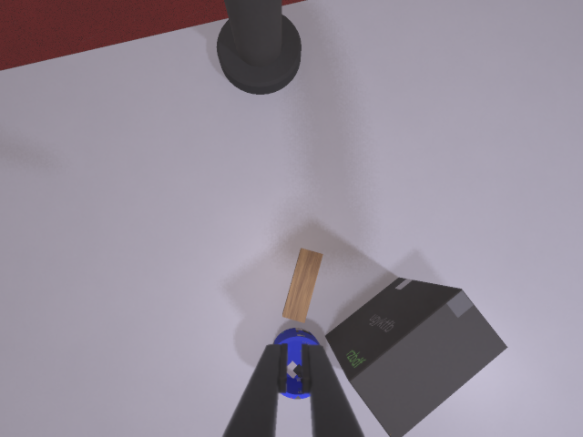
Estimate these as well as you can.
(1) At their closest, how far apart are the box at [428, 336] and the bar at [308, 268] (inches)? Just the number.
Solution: 1.0
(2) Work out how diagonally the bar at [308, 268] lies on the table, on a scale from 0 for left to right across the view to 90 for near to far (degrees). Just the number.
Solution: 74
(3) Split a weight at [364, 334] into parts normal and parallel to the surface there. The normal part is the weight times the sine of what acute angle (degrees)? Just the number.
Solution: 0
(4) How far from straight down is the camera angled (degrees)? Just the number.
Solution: 7
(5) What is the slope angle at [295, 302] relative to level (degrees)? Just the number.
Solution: 0
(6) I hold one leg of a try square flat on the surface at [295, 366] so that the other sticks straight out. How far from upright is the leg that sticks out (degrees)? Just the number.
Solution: 0
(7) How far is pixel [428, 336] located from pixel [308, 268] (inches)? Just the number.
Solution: 5.4
